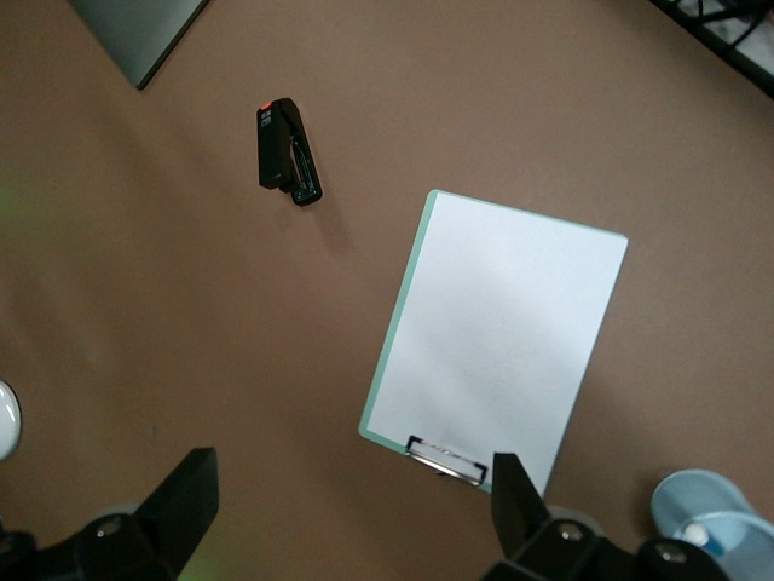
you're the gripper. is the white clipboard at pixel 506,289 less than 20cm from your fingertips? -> No.
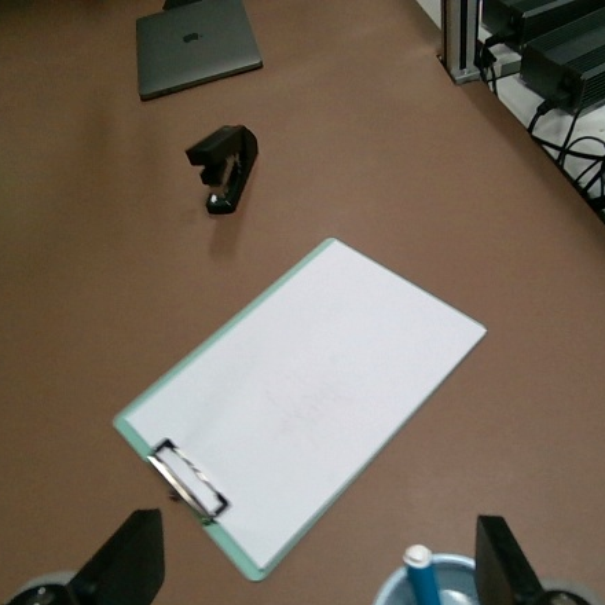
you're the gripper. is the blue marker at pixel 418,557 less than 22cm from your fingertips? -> Yes.
